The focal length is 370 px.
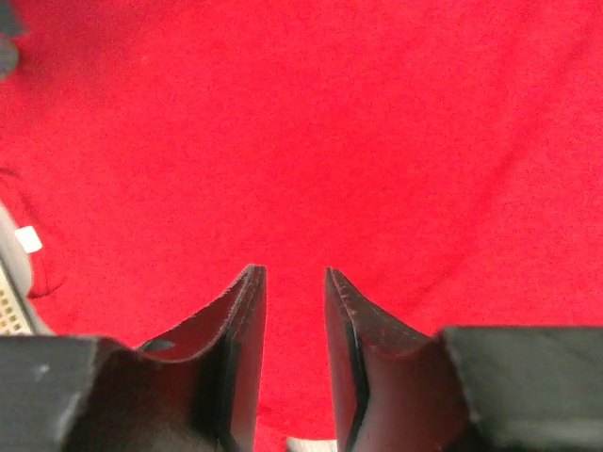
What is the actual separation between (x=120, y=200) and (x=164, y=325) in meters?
0.129

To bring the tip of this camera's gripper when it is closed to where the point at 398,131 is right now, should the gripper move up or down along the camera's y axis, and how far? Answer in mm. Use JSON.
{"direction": "up", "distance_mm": 84}

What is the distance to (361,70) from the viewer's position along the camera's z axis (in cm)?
24.6

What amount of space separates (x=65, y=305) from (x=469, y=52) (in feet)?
1.456

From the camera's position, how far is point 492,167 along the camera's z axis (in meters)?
0.237

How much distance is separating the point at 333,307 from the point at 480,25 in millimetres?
204

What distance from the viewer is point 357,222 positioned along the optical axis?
0.276 meters

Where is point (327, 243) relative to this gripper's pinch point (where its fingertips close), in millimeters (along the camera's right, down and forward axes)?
(23, -6, 139)

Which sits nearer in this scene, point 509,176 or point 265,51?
point 509,176

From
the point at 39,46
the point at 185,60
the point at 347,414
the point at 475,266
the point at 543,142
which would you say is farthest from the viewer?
the point at 39,46

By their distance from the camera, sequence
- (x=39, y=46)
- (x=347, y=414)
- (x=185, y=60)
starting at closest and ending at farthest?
(x=347, y=414), (x=185, y=60), (x=39, y=46)

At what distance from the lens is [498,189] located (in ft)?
0.784

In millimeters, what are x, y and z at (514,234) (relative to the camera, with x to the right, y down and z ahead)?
(140, 4, 243)

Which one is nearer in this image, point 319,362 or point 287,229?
point 287,229

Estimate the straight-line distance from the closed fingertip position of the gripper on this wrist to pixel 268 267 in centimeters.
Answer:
16.3

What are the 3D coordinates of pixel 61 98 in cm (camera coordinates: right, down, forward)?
(-21.6, -11.6, 32.8)

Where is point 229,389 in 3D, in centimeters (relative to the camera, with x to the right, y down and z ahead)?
(-1.4, 3.1, 7.2)

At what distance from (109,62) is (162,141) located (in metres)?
0.078

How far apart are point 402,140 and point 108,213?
273 mm

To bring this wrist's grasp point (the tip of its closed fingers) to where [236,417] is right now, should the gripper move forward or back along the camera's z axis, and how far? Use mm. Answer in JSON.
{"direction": "back", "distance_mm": 70}

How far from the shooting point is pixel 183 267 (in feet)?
1.109

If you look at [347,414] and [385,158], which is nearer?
[347,414]

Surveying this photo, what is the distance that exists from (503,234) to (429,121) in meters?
0.090

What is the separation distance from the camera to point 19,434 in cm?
2.9

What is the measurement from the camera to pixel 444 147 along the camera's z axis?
0.243 meters

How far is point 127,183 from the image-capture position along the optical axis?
0.331 m

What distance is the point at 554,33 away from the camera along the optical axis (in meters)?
0.208
